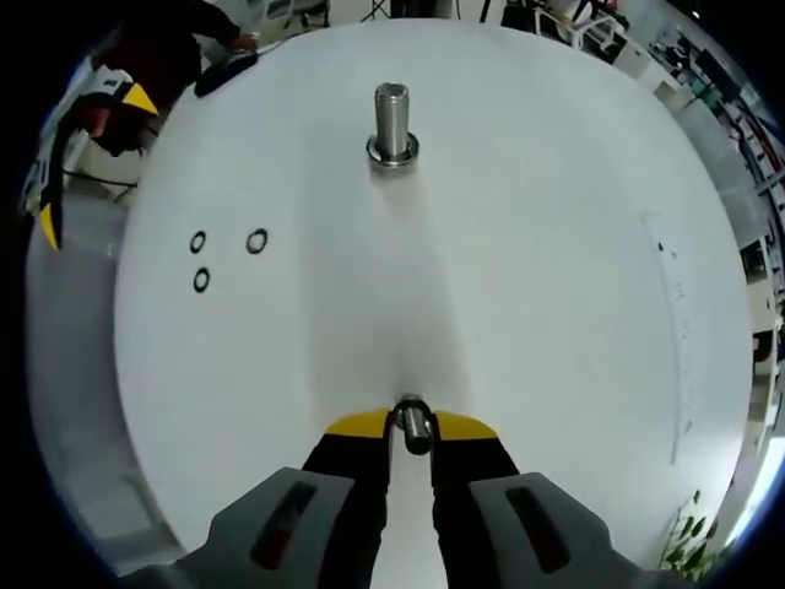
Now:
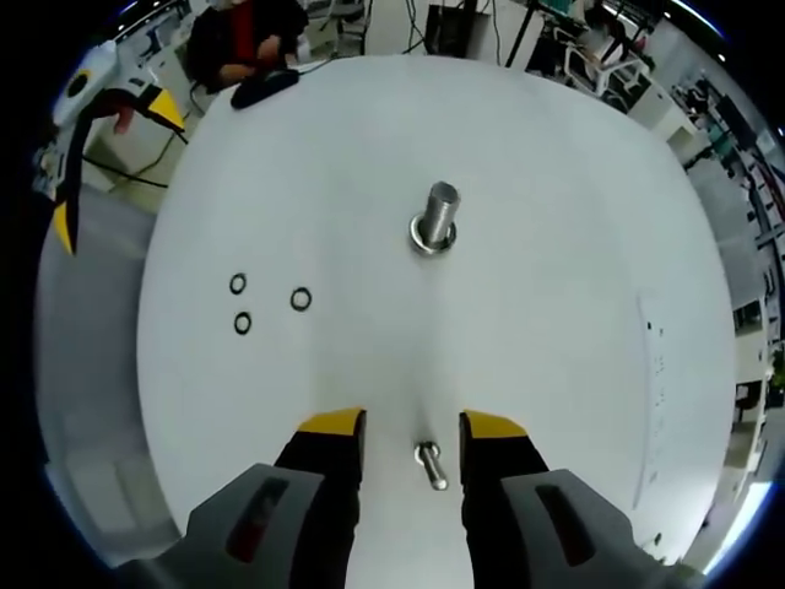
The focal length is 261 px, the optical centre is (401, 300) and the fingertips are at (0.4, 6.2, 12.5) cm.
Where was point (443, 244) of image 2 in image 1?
[405, 156]
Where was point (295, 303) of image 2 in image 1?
[251, 246]
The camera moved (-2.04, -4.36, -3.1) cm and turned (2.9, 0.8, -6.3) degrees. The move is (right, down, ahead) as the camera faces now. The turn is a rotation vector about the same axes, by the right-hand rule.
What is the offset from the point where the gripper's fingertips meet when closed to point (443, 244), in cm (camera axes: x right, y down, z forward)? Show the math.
In image 1: (405, 156)
Lens distortion: too large to triangulate
Depth by eye ≈ 19.0 cm
Right of the camera = (x - centre x) * depth / focal length = (443 - 401) * 19.0 / 261 = 3.1 cm
Down from the camera = (y - centre y) * depth / focal length = (244 - 300) * 19.0 / 261 = -4.1 cm
From the fingertips = (right, down, depth) - fingertips = (3.1, -4.1, 19.0) - (0.4, 6.2, 12.5) = (2.7, -10.3, 6.5) cm
If I closed now, would that point be between the fingertips? no
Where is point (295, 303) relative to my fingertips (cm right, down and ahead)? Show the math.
In image 1: (251, 246)
Lens distortion: too large to triangulate
Depth by eye ≈ 19.1 cm
Right of the camera ≈ -8.3 cm
Down from the camera ≈ 0.2 cm
From the fingertips = (right, down, depth) - fingertips = (-8.3, 0.2, 19.1) - (0.4, 6.2, 12.5) = (-8.7, -6.0, 6.6) cm
If I closed now, would that point be between the fingertips? no
